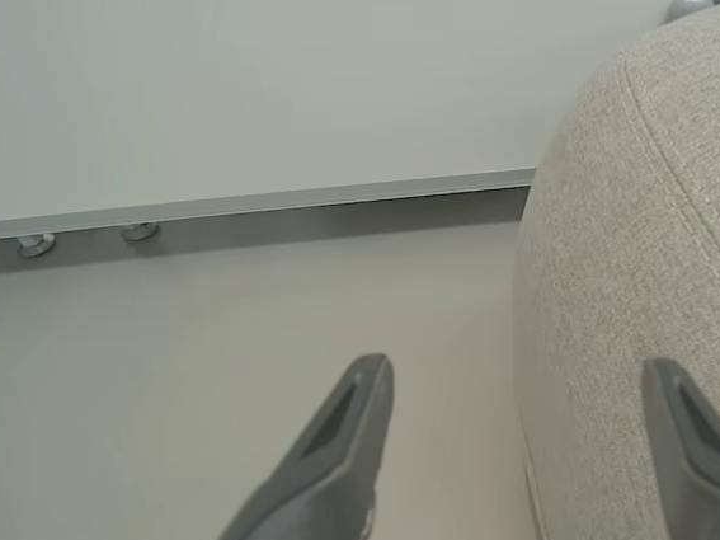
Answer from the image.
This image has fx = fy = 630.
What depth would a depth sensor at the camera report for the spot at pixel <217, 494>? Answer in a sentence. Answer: From where the picture was taken, the spot at pixel <217, 494> is about 497 mm away.
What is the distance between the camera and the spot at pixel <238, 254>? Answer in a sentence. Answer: In this image, the depth of the spot at pixel <238, 254> is roughly 699 mm.
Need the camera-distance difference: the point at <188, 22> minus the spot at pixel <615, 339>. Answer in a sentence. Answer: The additional distance from the camera to the point at <188, 22>, beyond the spot at pixel <615, 339>, is 342 mm.
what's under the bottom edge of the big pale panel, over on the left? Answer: two small round metallic feet are under the panel's edge.
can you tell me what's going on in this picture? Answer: two grey gripper fingers reach over a smooth greyish floor, with a rounded beige fabric object on the right and a white panel raised on small feet behind.
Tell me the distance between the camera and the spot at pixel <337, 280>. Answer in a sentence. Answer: From the viewpoint of this photo, the spot at pixel <337, 280> is 643 mm away.
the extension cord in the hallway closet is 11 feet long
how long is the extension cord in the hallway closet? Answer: the extension cord is 11 feet long.
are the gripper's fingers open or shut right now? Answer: they're open
